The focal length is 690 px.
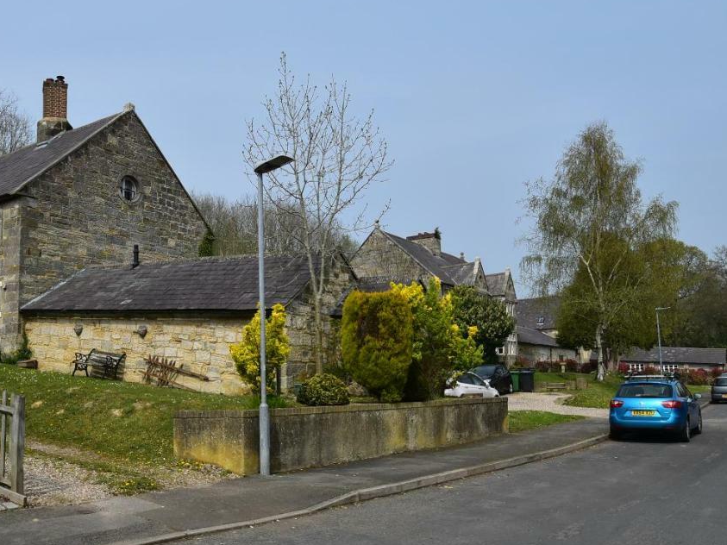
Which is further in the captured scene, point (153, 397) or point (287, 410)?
point (153, 397)

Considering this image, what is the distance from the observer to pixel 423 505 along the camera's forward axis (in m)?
9.25

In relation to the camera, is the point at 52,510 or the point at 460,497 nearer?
the point at 52,510

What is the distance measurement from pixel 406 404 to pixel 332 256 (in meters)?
6.57

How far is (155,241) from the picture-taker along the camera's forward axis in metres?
29.1

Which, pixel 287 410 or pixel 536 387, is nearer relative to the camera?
pixel 287 410

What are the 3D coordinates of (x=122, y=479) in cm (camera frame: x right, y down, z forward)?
(-342, 293, 963)

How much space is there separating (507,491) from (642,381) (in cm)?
907

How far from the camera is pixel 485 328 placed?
1503 inches

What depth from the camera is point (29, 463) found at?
34.5 ft

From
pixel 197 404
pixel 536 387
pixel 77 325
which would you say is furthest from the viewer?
pixel 536 387

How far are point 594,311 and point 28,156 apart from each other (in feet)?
100

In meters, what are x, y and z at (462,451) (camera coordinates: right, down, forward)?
(2.05, 3.73, 14.58)

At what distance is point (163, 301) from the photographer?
19974 millimetres

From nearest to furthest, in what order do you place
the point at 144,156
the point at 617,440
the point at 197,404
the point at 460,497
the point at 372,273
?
the point at 460,497
the point at 197,404
the point at 617,440
the point at 144,156
the point at 372,273

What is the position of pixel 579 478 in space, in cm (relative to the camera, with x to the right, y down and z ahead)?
(357, 342, 1176)

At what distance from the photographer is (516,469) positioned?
42.3 feet

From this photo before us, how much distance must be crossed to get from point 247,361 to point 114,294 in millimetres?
10282

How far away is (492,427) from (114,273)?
45.8 ft

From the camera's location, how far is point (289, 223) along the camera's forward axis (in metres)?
30.3

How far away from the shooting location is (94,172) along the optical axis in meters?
26.5

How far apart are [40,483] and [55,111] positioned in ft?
87.1

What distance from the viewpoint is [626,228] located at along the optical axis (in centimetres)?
4021
